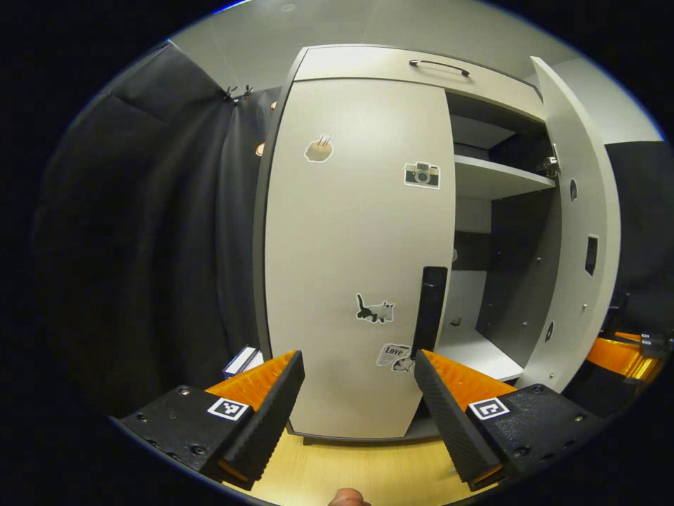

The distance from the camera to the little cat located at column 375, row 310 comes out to 25.7 cm.
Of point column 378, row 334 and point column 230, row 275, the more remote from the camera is point column 230, row 275.
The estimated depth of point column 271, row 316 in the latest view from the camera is 26.9 cm.
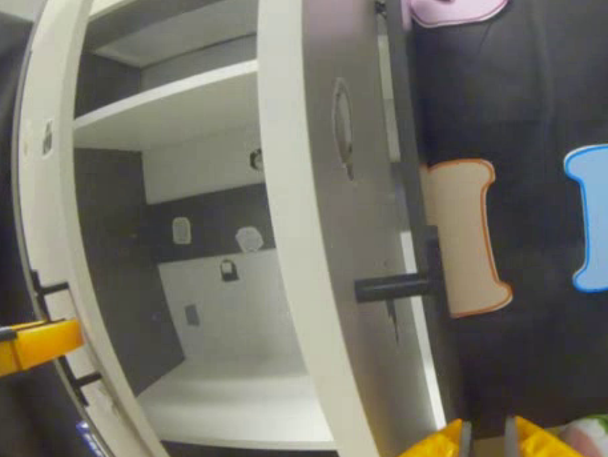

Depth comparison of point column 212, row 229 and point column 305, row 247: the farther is point column 212, row 229.
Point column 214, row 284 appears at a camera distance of 77.9 cm.
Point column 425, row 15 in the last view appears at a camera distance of 66.1 cm.
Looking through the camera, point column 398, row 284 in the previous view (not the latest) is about 25.1 cm away.
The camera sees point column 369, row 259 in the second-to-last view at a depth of 25.1 cm.
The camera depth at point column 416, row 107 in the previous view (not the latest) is 22.7 cm.
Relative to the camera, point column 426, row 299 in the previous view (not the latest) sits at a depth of 21.7 cm.
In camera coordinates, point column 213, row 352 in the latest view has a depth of 80.5 cm.
